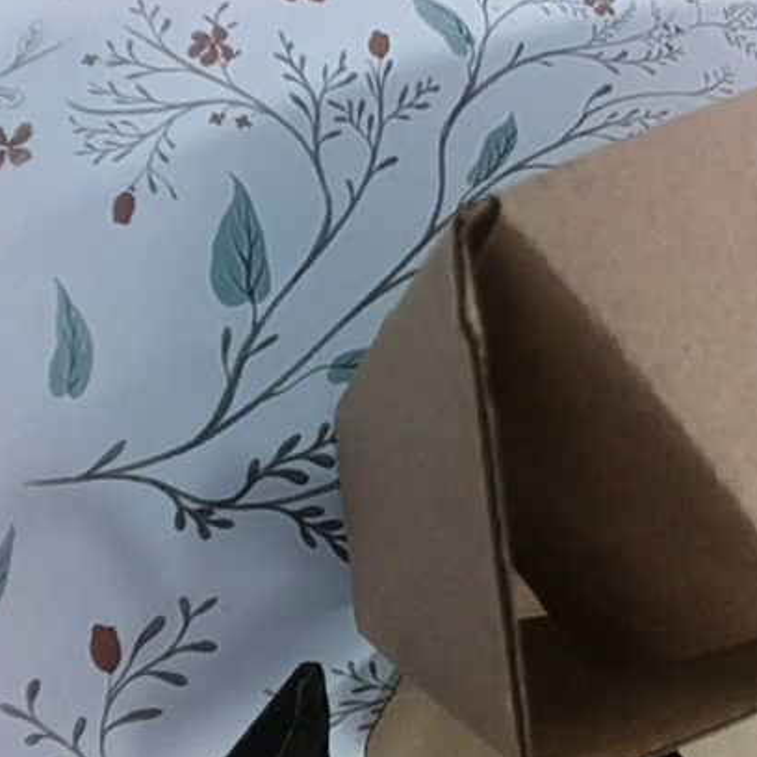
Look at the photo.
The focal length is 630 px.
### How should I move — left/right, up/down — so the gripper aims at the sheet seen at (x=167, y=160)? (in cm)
Move 6.9 cm left and 7.5 cm up to align with the sheet seen at (x=167, y=160).

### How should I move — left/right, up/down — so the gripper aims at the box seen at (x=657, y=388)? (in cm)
Move 1.7 cm right and 6.3 cm up to align with the box seen at (x=657, y=388).

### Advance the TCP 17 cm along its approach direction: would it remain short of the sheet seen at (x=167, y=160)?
no

